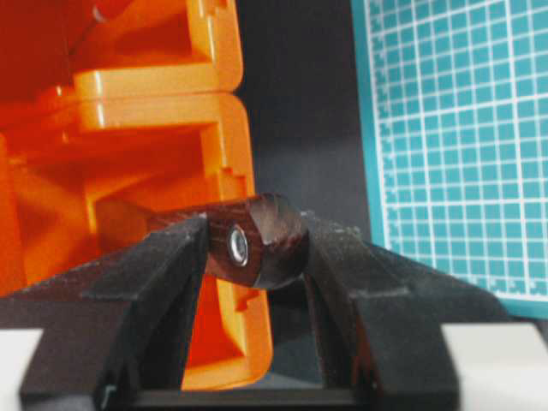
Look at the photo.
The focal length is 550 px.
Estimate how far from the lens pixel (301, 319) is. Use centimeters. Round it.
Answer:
38
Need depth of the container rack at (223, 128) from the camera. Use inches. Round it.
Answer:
8
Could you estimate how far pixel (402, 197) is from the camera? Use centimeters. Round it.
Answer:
32
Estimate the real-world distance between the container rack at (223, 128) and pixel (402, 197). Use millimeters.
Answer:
156
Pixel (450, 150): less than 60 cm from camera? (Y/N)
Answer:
Y
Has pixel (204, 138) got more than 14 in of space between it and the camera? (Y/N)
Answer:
N
